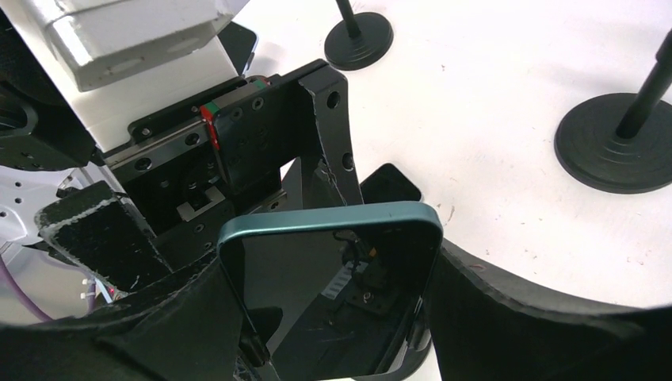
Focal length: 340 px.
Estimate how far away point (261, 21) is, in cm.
68.5
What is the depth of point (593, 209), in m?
0.331
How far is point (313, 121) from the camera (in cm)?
16.1
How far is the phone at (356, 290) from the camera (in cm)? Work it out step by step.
Real size ≈ 7.0 cm
Edges: (241, 301), (425, 285)
Size in pixels = sqrt((425 - 241)^2 + (301 - 285)^2) = 185 px
Distance = focal length * real size / size in pixels = 340 * 7.0 / 185 = 12.9 cm
